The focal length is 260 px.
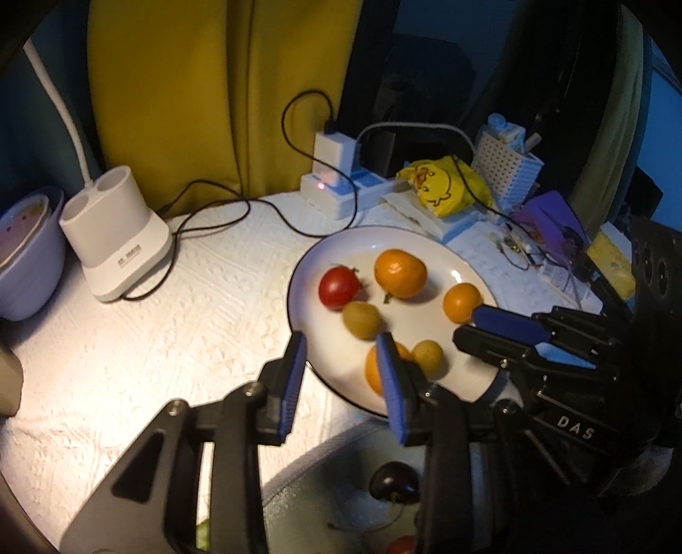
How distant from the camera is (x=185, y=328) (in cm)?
17.2

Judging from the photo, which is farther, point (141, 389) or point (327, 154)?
point (327, 154)

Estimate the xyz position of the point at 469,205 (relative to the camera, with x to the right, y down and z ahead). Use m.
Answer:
(0.173, -0.093, 0.309)

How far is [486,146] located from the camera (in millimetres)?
350

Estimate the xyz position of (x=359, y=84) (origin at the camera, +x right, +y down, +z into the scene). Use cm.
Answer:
(2.9, -26.5, 29.3)

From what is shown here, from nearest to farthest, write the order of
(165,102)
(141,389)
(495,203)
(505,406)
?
(505,406) → (141,389) → (165,102) → (495,203)

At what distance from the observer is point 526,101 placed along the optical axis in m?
0.584

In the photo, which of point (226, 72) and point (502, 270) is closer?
point (226, 72)

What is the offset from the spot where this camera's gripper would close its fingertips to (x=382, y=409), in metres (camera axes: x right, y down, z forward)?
(0.025, 0.044, 0.006)

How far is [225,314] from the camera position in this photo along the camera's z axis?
18.9 cm

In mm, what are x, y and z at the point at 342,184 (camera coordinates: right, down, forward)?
(3, -106, 293)

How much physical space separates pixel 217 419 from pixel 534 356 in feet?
0.483

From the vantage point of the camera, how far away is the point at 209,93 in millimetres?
170

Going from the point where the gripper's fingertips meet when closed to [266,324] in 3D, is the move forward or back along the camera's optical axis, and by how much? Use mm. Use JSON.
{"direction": "forward", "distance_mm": 60}

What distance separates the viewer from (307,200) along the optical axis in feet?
1.018

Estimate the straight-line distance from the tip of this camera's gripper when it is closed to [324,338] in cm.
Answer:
5.4

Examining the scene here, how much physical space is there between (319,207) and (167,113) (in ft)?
0.659

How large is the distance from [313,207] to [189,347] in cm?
20.9

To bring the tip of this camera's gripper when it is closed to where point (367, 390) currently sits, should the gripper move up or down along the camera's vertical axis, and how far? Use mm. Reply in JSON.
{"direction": "down", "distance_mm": 39}

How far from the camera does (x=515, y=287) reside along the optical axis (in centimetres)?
26.4

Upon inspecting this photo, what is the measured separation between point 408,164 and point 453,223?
0.327 ft

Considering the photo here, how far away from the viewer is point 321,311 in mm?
196

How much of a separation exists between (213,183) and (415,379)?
0.958 ft

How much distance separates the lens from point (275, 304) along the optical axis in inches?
8.02

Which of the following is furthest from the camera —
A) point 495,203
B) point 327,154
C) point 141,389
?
point 495,203

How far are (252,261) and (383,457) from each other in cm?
19.4
